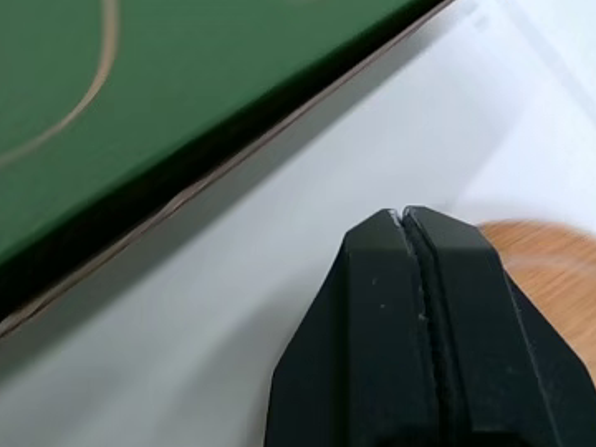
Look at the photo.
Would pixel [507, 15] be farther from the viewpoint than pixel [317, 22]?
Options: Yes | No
Yes
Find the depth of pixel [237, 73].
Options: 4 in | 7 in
4 in
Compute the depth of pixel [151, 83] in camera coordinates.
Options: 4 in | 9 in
4 in
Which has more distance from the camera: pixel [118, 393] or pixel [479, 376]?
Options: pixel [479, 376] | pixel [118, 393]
pixel [118, 393]
